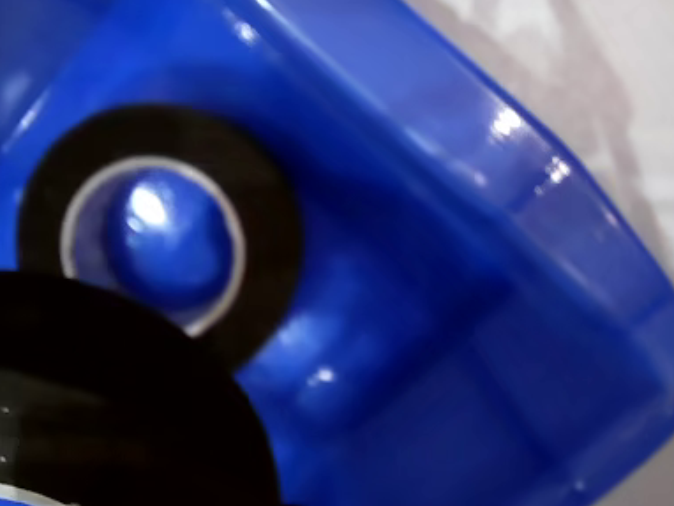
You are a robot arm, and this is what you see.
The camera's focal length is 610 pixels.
viewer distance to pixel (390, 274):
14.0 cm
pixel (401, 265) depth from viewpoint:
13.9 cm
camera range to pixel (413, 92):
8.0 cm
pixel (646, 122) range from camera:
13.4 cm
